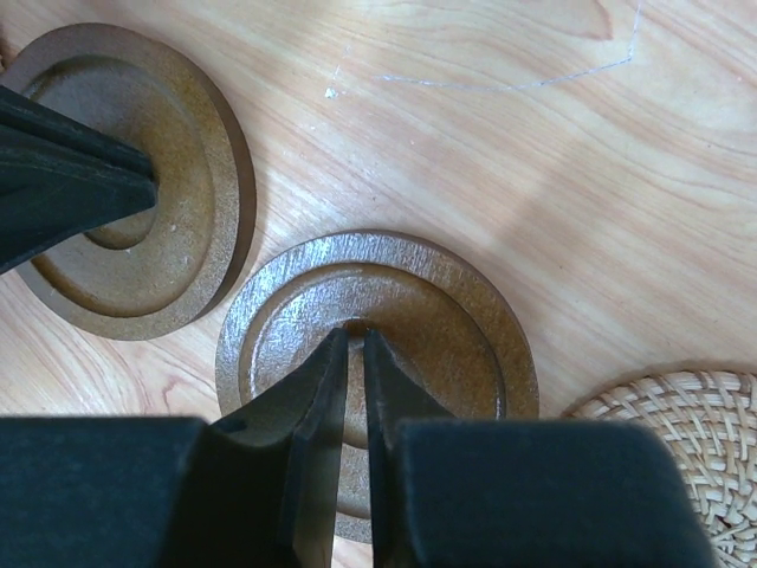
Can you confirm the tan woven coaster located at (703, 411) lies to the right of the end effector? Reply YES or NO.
YES.
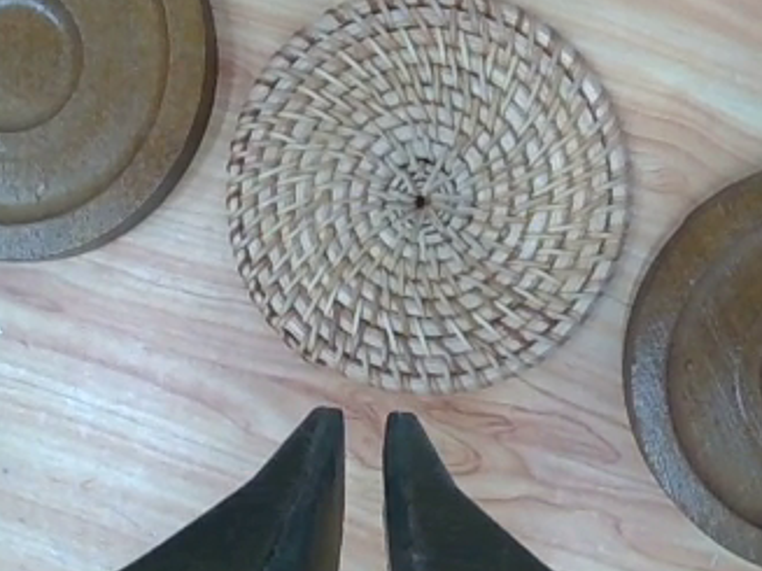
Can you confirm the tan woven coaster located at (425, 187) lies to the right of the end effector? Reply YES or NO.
YES.
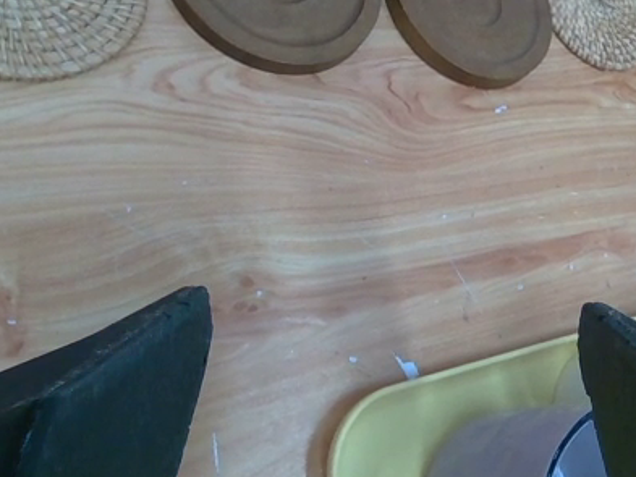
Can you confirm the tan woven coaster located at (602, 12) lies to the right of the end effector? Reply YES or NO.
YES.
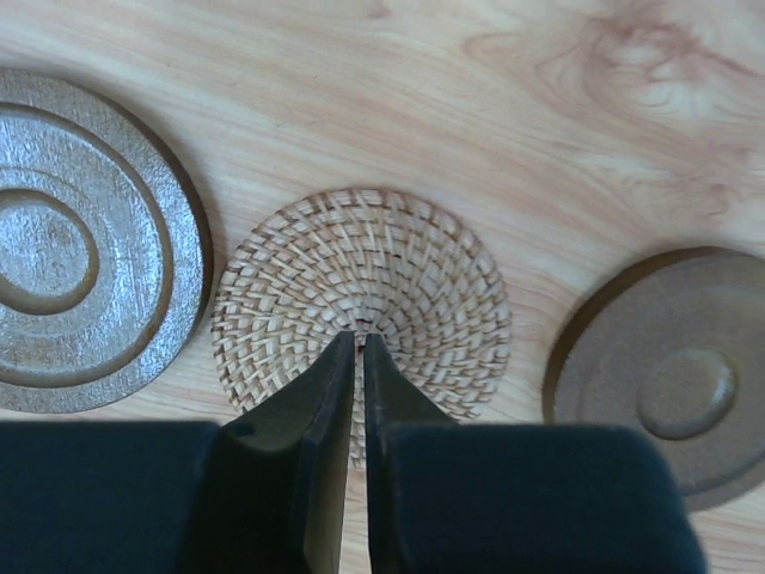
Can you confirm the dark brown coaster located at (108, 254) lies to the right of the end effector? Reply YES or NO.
NO.
